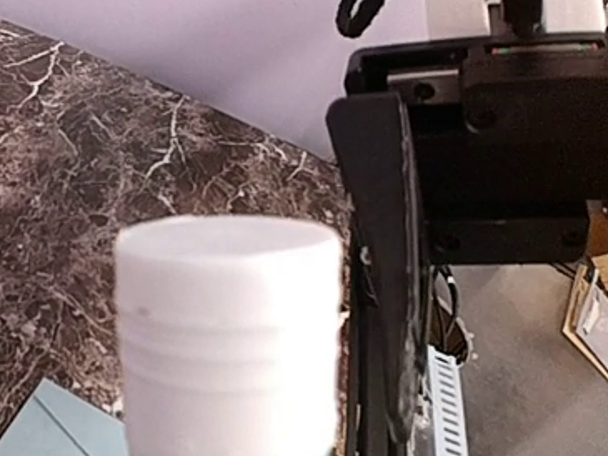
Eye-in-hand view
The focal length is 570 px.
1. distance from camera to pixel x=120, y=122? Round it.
~0.58 metres
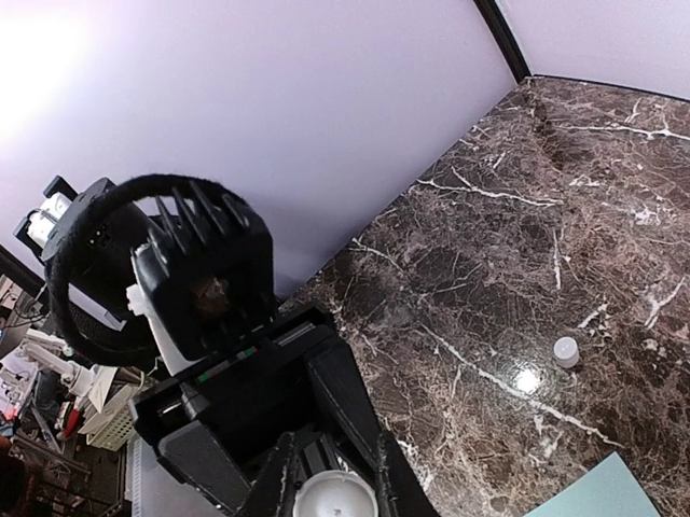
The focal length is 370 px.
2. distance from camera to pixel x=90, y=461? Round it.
~2.54 metres
